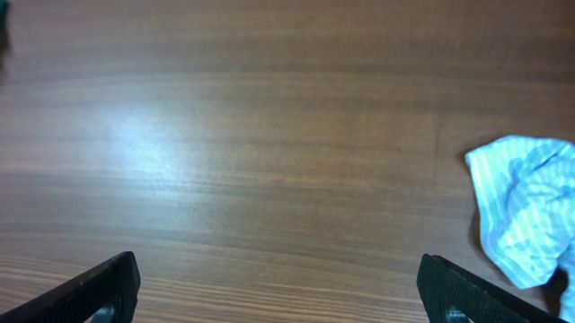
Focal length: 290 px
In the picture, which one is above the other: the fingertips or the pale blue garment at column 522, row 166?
the pale blue garment at column 522, row 166
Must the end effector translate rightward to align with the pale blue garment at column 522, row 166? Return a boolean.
true
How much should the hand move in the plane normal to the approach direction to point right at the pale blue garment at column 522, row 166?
right 259 mm; down 66 mm
